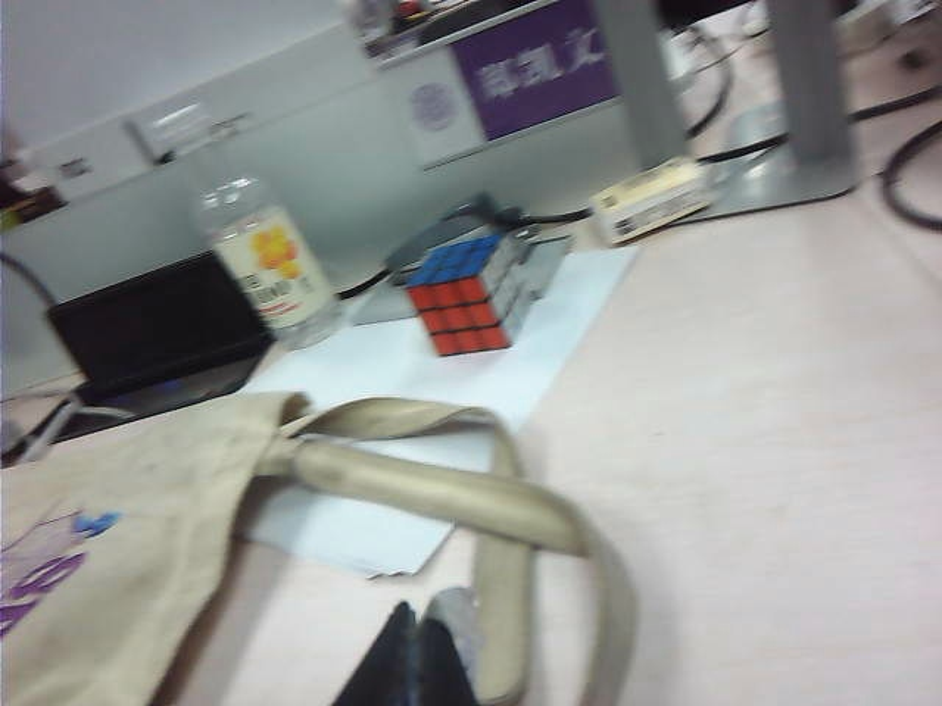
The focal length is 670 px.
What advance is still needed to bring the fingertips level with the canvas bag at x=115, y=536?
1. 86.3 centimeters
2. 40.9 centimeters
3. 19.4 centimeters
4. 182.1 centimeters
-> 3
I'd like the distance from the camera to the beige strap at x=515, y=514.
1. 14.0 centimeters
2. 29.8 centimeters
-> 2
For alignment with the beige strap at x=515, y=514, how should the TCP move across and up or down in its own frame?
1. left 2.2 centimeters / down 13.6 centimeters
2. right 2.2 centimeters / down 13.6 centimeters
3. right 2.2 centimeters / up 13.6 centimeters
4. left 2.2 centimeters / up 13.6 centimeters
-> 2
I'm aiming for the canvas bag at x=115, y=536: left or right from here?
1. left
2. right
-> 1
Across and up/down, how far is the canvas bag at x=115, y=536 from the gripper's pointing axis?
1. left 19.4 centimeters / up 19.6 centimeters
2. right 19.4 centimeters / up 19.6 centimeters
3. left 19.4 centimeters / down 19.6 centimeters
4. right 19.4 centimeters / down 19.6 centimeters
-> 3
